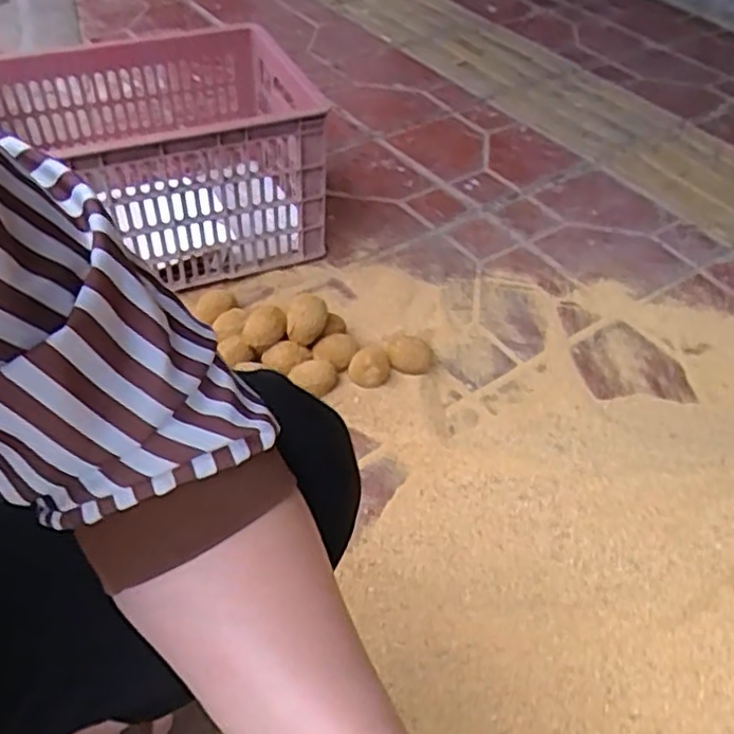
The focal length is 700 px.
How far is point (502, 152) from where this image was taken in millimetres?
1310

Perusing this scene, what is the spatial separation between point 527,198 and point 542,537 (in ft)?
2.334

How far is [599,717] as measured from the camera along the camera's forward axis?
0.535 meters

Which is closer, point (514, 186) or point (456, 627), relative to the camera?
point (456, 627)

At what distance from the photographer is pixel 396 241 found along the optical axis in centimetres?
112.5

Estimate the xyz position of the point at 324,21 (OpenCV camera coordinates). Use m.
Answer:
(-0.109, -0.883, 1.787)

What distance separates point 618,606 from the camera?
0.578 metres

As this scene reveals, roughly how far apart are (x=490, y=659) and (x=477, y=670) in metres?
0.015

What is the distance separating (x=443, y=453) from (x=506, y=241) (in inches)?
17.47

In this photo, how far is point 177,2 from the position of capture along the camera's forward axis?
177.3 cm

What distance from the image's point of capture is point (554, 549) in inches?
26.23

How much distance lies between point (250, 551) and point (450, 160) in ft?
3.791

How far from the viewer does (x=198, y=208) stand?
37.76 inches

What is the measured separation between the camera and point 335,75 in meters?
1.601

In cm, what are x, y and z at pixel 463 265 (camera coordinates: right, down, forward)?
(15.2, -15.8, 109.5)

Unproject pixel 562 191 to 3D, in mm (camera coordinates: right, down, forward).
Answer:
(345, -309, 1233)

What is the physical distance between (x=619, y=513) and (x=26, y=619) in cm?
50.5

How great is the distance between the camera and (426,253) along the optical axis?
1106 mm

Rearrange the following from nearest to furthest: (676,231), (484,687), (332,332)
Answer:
(484,687), (332,332), (676,231)

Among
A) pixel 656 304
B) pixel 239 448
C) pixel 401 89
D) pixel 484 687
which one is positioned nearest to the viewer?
pixel 239 448

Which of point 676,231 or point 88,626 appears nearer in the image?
point 88,626

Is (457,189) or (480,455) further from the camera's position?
(457,189)

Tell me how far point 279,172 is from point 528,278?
40.3 centimetres
